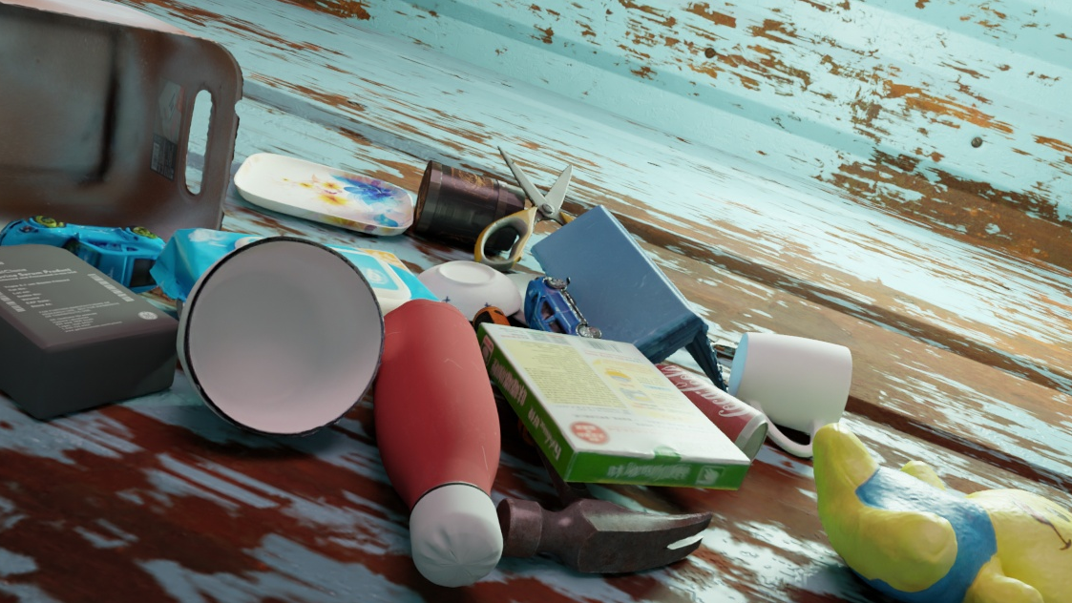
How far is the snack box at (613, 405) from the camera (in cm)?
59.0
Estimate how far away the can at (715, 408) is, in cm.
66.9
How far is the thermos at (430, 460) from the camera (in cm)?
51.1
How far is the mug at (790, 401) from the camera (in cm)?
75.8
